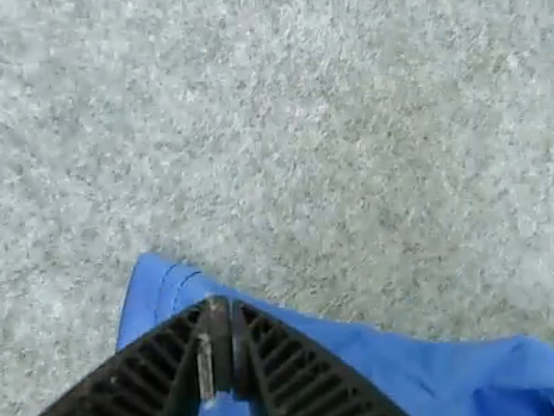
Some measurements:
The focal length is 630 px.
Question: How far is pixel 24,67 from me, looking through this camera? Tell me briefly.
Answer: 0.179 m from the camera.

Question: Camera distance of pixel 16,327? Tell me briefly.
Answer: 0.180 m, roughly.

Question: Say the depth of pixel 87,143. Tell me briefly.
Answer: Around 0.186 m.

